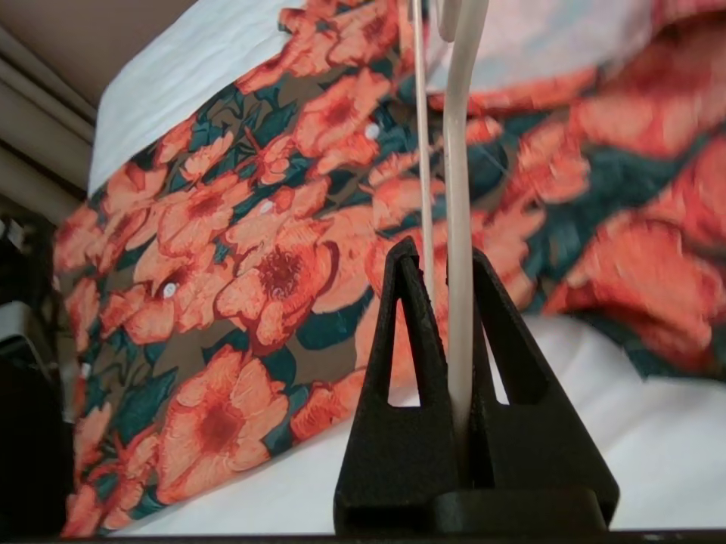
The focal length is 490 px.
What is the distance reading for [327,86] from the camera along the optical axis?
474 millimetres

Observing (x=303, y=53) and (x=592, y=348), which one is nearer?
(x=592, y=348)

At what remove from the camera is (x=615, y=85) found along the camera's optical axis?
0.873 ft

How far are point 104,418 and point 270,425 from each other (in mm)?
186

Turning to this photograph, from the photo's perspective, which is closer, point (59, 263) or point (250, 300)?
point (250, 300)

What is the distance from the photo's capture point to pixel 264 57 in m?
0.61

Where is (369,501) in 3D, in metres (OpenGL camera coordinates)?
(0.001, -0.031, -0.066)

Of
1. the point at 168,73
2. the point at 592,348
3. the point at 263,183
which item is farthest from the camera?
the point at 168,73

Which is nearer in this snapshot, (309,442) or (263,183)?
(309,442)

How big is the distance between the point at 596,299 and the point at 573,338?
2.4 centimetres

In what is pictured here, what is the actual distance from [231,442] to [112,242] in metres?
0.32

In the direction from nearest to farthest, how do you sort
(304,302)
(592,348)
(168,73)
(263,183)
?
(592,348) → (304,302) → (263,183) → (168,73)

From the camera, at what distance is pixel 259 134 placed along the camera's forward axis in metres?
0.49

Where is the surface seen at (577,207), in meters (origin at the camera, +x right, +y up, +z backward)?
(0.107, 0.032, -0.236)

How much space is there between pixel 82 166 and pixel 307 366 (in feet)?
4.69

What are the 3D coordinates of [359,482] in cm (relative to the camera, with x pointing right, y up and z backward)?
(0.0, -3.0, -6.9)

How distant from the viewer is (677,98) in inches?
9.44

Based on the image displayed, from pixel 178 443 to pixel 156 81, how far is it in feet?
2.02

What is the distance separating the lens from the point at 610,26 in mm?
290

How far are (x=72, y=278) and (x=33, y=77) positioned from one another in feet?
3.31

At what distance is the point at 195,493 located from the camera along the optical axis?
0.959ft

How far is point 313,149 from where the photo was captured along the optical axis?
0.42m

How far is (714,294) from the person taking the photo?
6.83 inches
